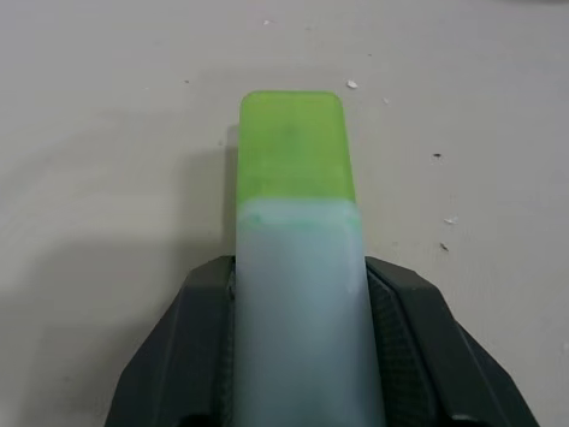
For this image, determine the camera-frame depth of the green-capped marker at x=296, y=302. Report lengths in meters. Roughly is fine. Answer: roughly 0.08 m
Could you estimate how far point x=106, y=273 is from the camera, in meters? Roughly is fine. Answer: roughly 0.11 m
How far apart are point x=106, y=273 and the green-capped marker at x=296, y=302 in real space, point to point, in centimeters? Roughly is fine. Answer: roughly 5 cm
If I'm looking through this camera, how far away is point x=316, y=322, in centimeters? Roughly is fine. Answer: roughly 8 cm
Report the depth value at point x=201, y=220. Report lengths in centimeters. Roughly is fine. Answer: roughly 12 cm
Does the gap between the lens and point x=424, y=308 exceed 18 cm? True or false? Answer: false
